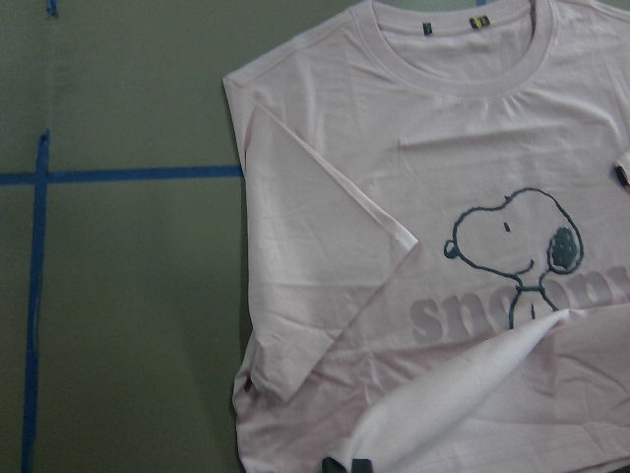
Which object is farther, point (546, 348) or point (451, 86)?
point (451, 86)

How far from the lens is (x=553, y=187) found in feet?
1.32

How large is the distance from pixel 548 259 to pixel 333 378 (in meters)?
0.21

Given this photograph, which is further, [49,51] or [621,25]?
[621,25]

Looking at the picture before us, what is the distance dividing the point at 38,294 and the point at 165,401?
0.433ft

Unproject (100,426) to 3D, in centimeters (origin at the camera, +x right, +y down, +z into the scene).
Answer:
(-16.2, 14.1, 34.6)

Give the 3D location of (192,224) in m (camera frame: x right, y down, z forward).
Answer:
(-0.102, -0.012, 0.379)

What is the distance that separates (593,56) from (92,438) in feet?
1.79

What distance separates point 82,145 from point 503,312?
0.38 metres

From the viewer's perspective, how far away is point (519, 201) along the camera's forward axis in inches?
15.73

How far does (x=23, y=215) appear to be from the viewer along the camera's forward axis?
1.220 ft

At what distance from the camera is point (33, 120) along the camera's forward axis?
1.271 feet

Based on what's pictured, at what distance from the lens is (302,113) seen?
402 millimetres

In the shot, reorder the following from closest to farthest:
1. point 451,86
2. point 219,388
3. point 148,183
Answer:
1. point 219,388
2. point 148,183
3. point 451,86

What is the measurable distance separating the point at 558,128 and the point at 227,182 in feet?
0.99

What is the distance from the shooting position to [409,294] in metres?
0.38

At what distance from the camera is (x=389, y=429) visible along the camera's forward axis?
0.27 metres

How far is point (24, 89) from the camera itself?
0.39 m

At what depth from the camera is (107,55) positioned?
15.83 inches

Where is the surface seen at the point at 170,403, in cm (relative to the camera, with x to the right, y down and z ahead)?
(-11.1, 12.6, 35.2)

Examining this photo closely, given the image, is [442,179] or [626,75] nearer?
[442,179]

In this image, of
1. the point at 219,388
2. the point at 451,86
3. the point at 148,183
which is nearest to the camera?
the point at 219,388

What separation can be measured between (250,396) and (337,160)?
8.14 inches
